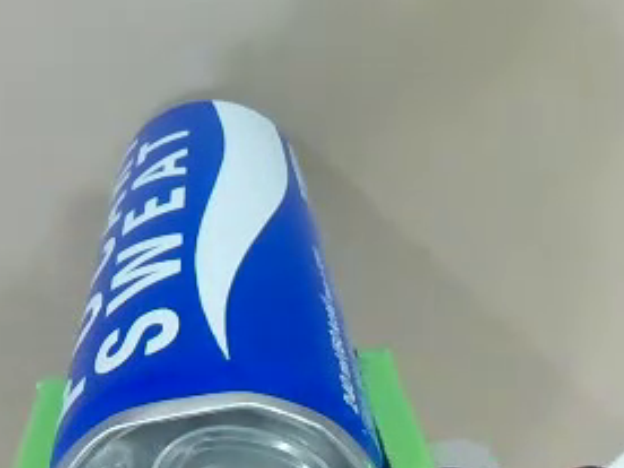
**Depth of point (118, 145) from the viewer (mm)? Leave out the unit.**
233

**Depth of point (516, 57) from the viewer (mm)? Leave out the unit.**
232

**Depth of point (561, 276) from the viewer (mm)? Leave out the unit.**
254

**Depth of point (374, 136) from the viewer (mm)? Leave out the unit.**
237

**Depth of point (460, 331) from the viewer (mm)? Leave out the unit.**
258

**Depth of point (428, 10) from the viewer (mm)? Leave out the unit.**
226

